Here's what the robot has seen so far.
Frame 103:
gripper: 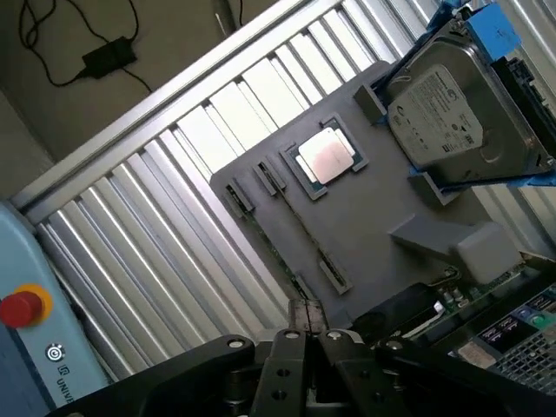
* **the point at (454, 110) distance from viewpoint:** 8.7 inches.
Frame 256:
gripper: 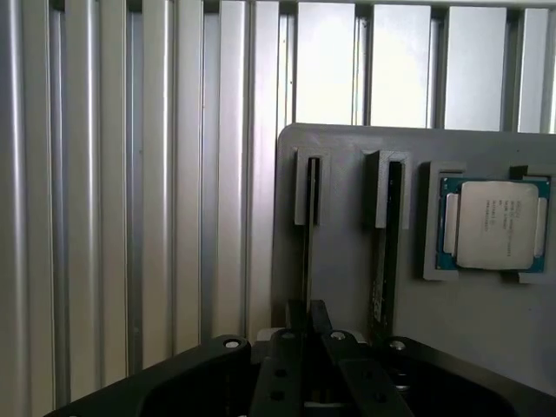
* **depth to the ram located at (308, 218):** 6.1 inches.
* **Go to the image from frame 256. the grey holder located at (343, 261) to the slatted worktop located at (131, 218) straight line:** 4.5 inches.
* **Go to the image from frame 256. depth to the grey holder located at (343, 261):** 7.0 inches.
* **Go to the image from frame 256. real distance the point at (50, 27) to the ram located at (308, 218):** 6.7 inches.
